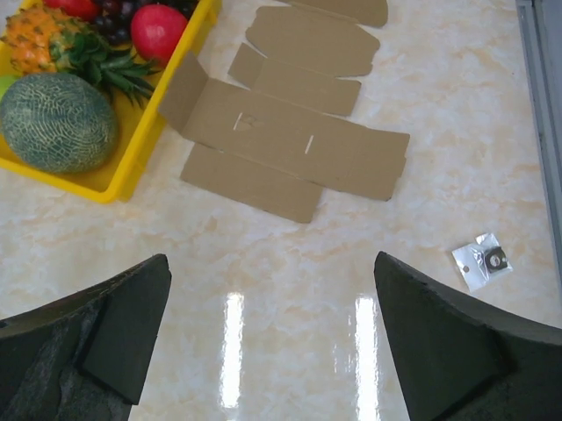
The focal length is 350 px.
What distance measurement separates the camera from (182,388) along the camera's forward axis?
1.305ft

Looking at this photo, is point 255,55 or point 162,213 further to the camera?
point 255,55

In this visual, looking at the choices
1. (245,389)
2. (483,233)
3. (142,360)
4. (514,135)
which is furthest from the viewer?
(514,135)

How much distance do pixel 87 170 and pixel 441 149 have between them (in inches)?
18.01

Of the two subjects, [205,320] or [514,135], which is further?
[514,135]

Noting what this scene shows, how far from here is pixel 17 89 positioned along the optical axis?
1.180 feet

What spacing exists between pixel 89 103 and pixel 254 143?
20.2cm

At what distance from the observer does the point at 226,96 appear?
19.27 inches

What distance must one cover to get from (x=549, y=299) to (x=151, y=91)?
22.46 inches

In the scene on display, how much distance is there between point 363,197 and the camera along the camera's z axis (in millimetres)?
446

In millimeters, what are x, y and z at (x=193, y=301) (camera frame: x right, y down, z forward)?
(-107, 108, 422)

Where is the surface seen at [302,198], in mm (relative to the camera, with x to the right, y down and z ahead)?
(28, -19, 448)

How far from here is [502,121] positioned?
46.6cm

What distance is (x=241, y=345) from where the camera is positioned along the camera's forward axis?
0.407 metres

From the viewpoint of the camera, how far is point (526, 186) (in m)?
0.443

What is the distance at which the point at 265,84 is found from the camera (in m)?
0.492

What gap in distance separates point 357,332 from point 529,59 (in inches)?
18.17

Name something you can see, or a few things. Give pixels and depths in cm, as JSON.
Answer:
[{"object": "paper box", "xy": [299, 144], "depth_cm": 46.8}]
